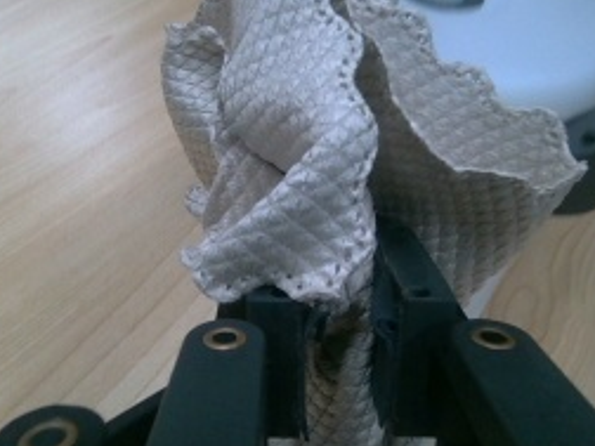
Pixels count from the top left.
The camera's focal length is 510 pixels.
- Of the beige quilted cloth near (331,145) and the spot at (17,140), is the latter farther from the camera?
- yes
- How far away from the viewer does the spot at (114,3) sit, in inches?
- Estimated at 13.8in.
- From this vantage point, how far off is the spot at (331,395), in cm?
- I'd say 8.5cm.
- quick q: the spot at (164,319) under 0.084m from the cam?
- no
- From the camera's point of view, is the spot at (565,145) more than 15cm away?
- no
